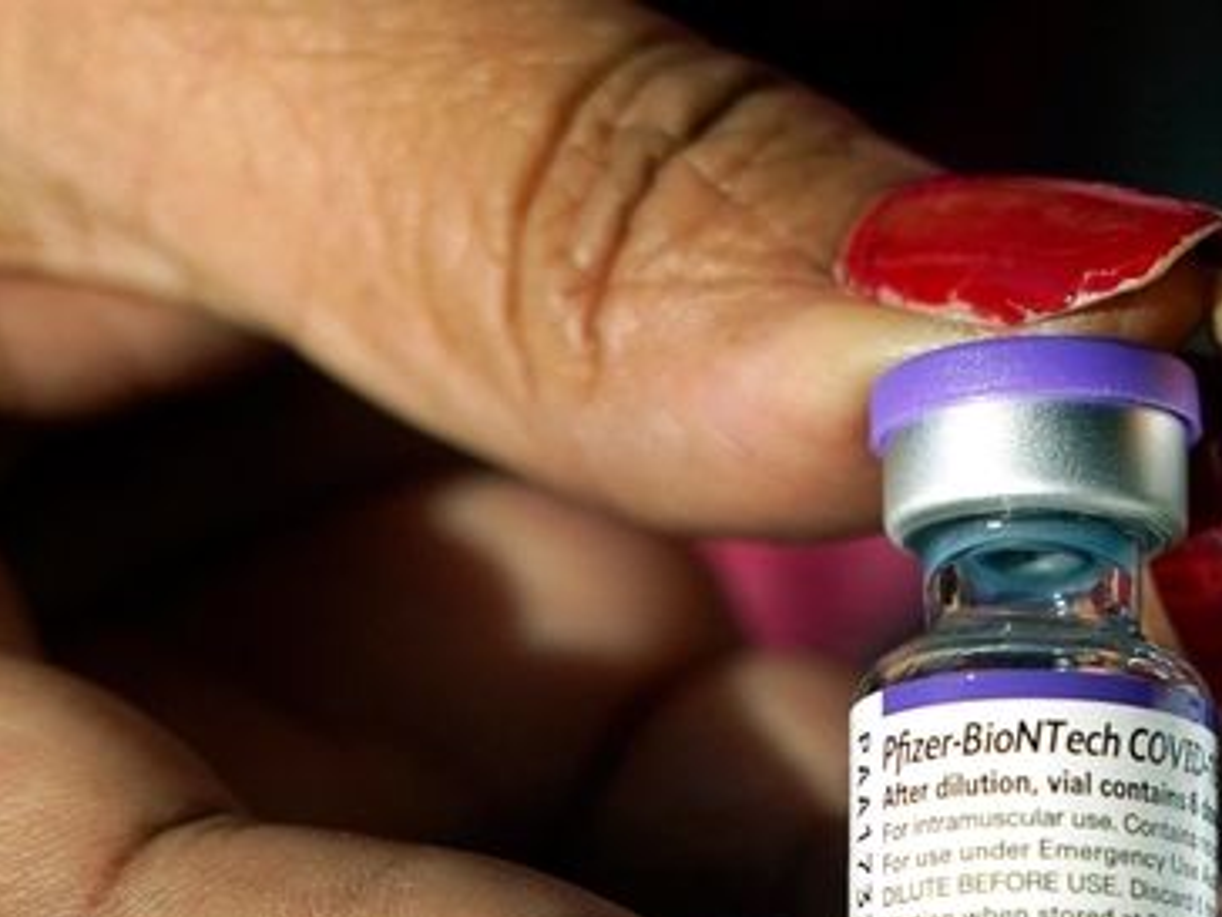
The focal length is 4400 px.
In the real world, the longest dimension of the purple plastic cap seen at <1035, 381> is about 1.5cm.
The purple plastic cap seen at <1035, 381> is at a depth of 21.0cm.
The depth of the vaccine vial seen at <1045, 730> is 20.4cm.
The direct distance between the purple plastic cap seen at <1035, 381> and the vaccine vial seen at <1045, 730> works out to 1.8cm.
